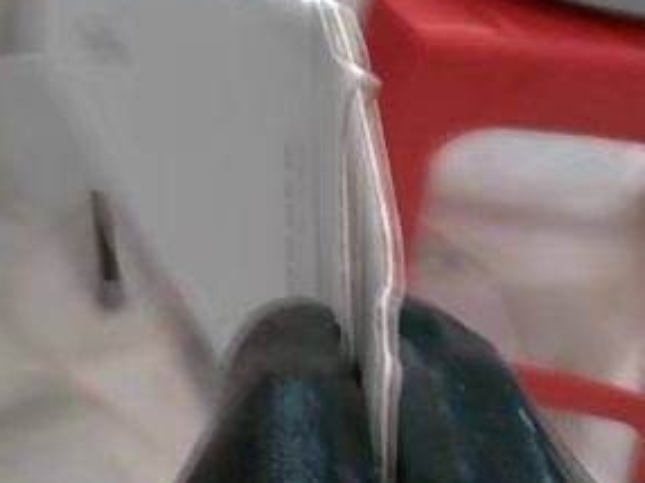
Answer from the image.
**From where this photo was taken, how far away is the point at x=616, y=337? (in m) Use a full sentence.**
Along the camera's viewing axis, the point at x=616, y=337 is 0.924 metres out.

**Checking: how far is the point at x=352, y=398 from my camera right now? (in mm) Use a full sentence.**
Measured from the camera, the point at x=352, y=398 is 69 millimetres away.

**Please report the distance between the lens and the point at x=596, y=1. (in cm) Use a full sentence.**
From where the picture was taken, the point at x=596, y=1 is about 51.5 centimetres away.

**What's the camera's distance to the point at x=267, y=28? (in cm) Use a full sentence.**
The point at x=267, y=28 has a depth from the camera of 10.6 centimetres.

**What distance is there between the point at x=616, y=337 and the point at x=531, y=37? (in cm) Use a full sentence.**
Measured in 3D, the distance from the point at x=616, y=337 to the point at x=531, y=37 is 47.0 centimetres.

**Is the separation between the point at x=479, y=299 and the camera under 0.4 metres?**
no

